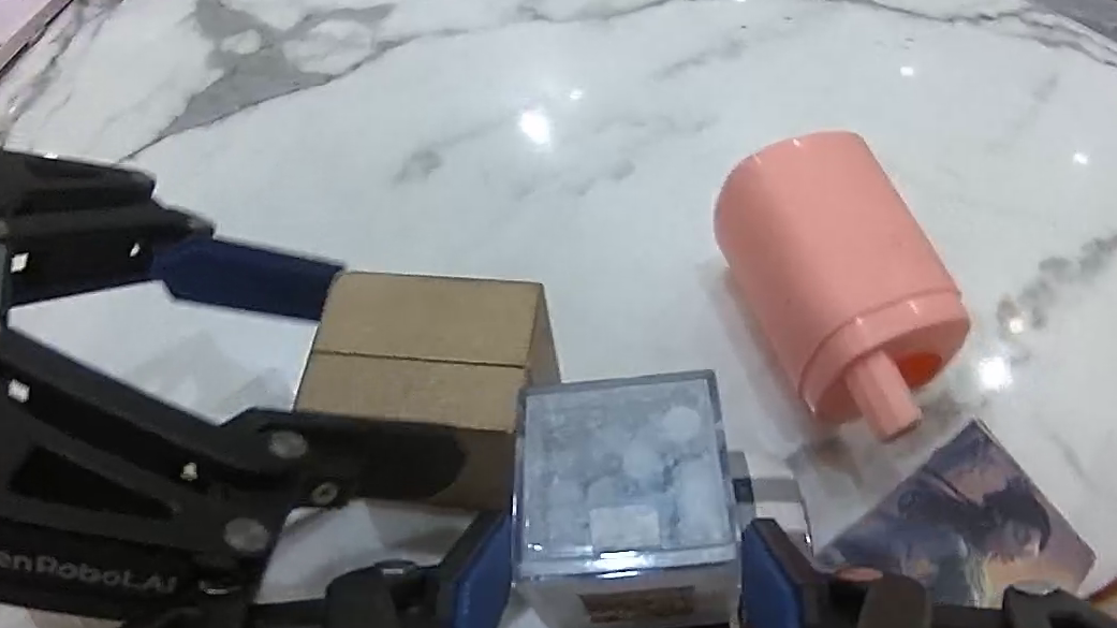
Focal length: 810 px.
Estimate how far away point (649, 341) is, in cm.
26.0
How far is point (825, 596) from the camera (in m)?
0.097
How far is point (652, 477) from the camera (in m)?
0.145
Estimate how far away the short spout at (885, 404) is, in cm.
21.0
